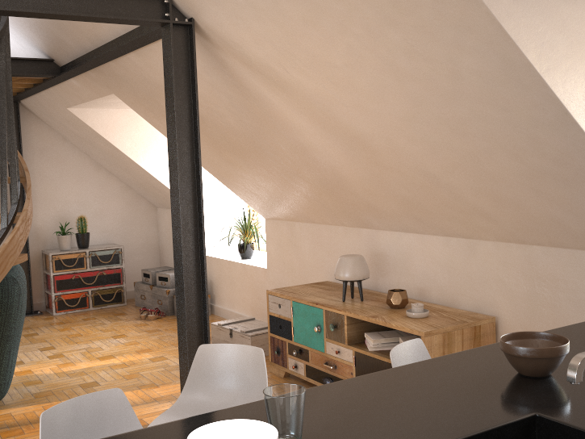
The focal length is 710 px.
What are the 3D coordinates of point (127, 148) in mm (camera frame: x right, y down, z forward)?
(-1685, -732, 7348)

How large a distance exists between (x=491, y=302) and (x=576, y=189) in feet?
4.03

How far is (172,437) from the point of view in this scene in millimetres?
1814

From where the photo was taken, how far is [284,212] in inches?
239

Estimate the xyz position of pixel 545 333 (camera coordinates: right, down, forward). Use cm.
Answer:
(81, 37, 228)

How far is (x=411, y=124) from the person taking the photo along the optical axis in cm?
354

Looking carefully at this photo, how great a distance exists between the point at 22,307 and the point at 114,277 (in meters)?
3.24

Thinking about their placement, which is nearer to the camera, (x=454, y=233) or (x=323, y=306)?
(x=454, y=233)

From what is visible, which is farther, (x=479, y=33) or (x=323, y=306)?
(x=323, y=306)

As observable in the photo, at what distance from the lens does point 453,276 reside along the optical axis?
14.9ft

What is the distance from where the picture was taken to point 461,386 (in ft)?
6.95

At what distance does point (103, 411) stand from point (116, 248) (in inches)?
237

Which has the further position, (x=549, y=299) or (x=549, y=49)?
(x=549, y=299)

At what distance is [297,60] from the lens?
3.61 m

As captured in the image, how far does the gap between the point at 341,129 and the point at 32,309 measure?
531 centimetres

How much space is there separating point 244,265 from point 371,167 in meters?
2.97

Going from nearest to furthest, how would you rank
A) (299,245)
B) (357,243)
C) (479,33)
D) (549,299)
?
(479,33) → (549,299) → (357,243) → (299,245)

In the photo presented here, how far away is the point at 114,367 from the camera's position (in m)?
5.77

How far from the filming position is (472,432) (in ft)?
5.77

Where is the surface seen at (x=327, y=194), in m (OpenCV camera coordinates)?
(0.25, -0.18, 5.10)

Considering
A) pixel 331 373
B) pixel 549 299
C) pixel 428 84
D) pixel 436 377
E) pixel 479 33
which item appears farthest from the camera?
pixel 331 373

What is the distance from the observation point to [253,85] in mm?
4164

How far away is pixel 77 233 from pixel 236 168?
325 centimetres
